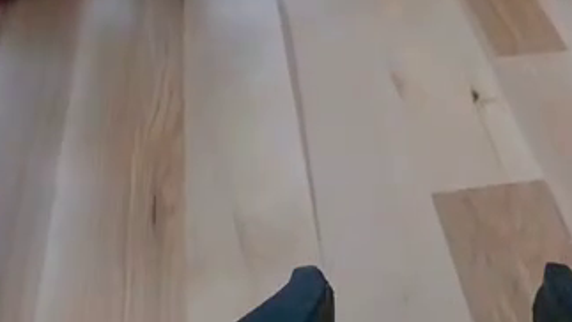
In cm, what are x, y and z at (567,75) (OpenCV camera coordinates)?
(13.3, -4.1, 25.7)

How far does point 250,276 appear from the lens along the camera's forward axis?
195 mm

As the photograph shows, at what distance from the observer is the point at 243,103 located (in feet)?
0.82

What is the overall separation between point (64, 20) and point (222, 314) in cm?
17.6

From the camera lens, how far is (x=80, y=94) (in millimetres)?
257

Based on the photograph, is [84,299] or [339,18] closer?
[84,299]

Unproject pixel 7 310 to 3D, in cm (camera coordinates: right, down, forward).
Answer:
(-8.6, 4.7, 19.2)

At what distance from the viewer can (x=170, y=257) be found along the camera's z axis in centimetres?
20.2

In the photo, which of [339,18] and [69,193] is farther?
[339,18]

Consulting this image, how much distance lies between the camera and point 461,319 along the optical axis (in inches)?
7.08

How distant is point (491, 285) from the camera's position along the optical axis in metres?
0.19

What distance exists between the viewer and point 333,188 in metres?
0.22

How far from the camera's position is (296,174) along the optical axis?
0.734 ft

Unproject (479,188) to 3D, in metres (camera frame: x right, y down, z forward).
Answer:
(0.075, 0.010, 0.215)

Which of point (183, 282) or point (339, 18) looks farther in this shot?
point (339, 18)

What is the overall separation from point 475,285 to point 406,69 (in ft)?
0.37

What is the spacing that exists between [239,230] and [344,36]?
12.0cm

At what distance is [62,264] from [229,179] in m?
0.06

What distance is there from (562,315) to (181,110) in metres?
0.19

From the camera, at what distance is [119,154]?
0.23 metres
